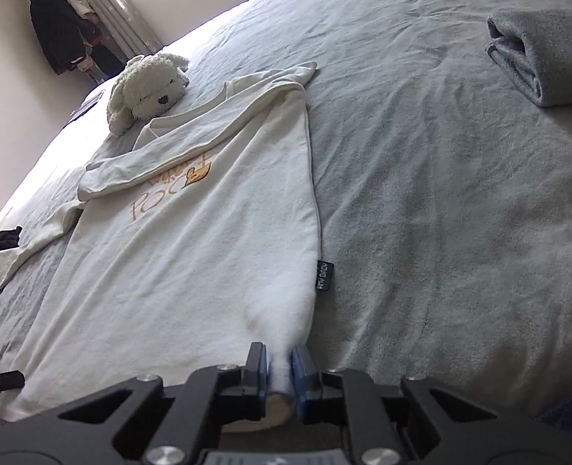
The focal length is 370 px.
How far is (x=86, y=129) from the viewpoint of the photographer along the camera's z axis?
1.124 m

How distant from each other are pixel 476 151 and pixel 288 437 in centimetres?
22.1

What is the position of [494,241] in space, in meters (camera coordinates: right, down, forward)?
(0.118, 0.003, 0.185)

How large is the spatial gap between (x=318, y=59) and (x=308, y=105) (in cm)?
15.1

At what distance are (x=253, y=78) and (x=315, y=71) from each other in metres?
0.093

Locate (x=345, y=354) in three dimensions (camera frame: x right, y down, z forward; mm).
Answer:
(32, 63, 183)

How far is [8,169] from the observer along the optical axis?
175.7 cm

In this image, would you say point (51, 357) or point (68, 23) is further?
point (68, 23)

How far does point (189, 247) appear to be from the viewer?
1.009 feet

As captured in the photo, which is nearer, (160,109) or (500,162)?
(500,162)

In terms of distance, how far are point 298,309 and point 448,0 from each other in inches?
21.64

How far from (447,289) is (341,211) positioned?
0.320ft

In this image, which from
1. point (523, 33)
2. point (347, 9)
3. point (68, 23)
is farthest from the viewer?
point (68, 23)

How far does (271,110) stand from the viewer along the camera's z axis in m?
0.394

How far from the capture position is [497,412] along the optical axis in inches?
2.49

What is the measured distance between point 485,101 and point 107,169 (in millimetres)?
492

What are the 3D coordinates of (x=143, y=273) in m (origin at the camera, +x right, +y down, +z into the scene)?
(-0.129, 0.036, 0.315)

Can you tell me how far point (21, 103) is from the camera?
6.271 feet

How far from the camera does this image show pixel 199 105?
23.45 inches

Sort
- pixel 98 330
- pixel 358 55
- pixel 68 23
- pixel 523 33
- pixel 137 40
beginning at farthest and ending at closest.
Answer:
pixel 137 40 > pixel 68 23 > pixel 358 55 > pixel 98 330 > pixel 523 33

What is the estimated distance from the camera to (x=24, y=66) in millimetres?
1946

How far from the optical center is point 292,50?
0.571 metres

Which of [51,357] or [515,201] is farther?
[51,357]
